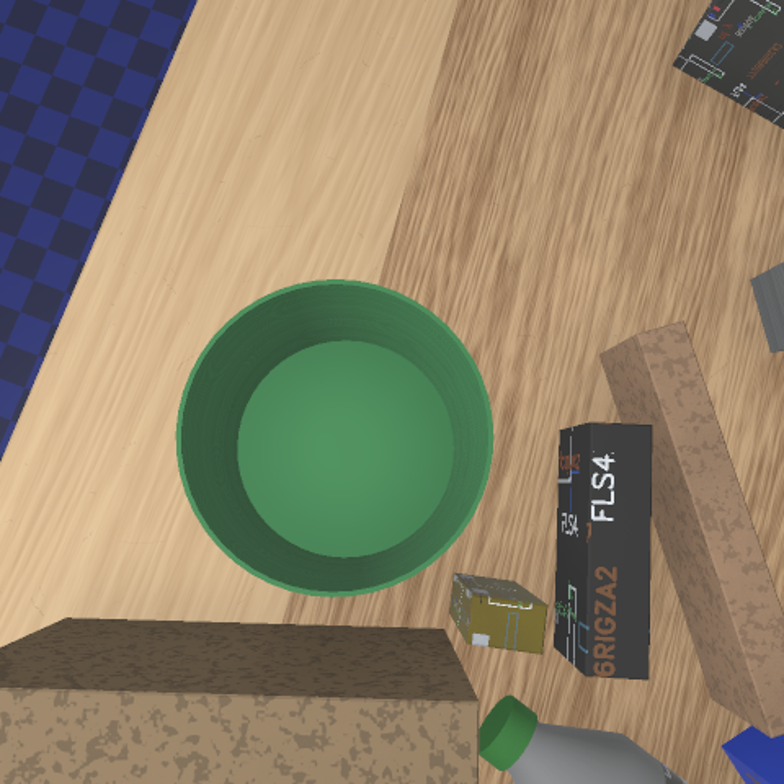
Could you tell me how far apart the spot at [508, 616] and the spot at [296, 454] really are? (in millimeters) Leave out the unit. 136
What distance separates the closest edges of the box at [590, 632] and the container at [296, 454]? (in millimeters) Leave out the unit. 52
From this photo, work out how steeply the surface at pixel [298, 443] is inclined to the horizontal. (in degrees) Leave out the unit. 0
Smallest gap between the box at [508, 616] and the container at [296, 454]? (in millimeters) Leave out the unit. 26
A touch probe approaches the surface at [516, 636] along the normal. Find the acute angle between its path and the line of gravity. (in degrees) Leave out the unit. 0
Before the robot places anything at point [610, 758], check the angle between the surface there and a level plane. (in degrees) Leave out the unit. 57
